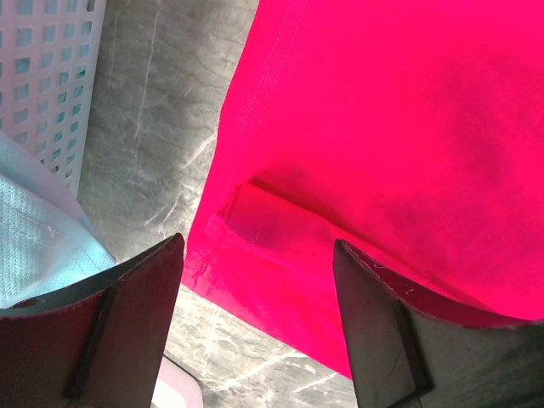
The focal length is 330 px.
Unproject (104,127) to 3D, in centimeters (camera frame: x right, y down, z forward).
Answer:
(-10.1, -4.8, 20.1)

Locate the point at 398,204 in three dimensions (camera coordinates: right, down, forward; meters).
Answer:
(0.062, -0.001, 0.162)

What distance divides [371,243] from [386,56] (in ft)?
0.292

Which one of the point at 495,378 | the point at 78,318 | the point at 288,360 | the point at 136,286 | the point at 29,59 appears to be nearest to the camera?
the point at 495,378

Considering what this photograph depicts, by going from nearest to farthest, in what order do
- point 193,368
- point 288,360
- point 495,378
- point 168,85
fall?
point 495,378
point 168,85
point 288,360
point 193,368

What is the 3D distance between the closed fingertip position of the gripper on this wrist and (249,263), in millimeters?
44

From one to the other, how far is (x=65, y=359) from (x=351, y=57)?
0.469 feet

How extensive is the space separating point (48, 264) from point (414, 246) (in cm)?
16.6

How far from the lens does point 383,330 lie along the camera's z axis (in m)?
0.083

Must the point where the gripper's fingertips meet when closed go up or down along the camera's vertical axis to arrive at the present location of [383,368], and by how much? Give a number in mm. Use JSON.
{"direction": "down", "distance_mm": 23}

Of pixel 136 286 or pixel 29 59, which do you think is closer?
pixel 136 286

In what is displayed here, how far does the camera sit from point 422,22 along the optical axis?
12.9 cm

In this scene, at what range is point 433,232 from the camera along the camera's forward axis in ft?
0.531

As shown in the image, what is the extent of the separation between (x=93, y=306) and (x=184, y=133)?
12.6cm

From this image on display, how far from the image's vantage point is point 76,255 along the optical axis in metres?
0.152

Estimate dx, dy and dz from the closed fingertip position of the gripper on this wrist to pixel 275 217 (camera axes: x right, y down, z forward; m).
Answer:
(0.009, -0.012, 0.026)

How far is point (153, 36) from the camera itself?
0.551 ft

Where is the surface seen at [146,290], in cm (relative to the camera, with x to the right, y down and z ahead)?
(-4.0, 2.7, 10.7)

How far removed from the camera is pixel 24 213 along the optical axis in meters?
0.112

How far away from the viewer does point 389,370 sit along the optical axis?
3.11 inches

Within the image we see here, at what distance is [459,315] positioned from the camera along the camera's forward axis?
0.067 meters

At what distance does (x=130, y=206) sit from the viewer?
22.0cm

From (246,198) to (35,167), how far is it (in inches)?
3.72

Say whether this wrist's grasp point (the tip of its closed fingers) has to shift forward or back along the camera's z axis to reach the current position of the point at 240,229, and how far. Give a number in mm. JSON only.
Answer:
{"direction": "forward", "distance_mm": 32}

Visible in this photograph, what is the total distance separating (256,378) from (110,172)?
18.2 cm

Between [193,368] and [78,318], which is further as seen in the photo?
[193,368]

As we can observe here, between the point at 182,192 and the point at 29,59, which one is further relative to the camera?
the point at 182,192
